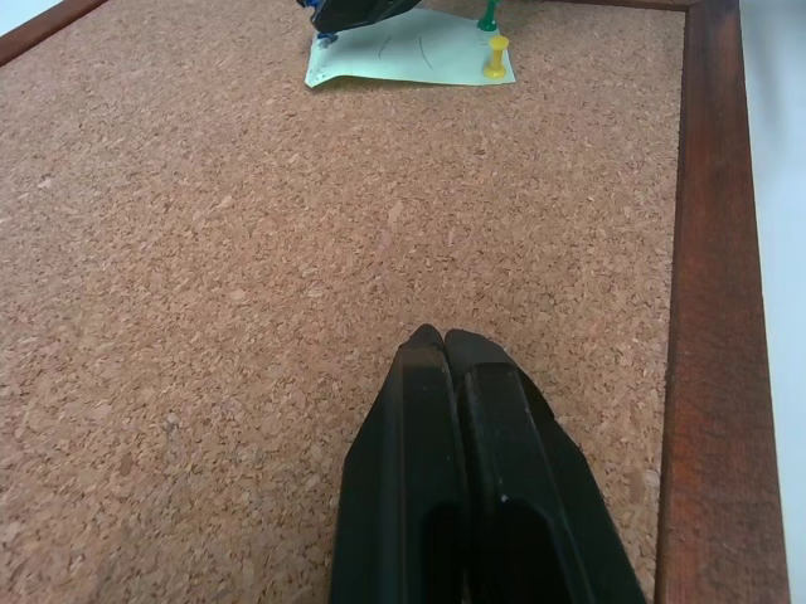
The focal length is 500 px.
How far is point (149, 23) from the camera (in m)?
0.216
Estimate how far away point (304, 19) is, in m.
0.209
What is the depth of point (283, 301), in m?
0.116
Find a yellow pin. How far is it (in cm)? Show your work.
Position in the image: (494, 69)
Edge pixels: (495, 78), (497, 36)
Apparent size = sqrt((497 - 495)^2 + (78 - 36)^2) = 42 px
Real size: about 1.3 cm
Depth = focal length * real size / apparent size = 500 * 1.3 / 42 = 15.5 cm
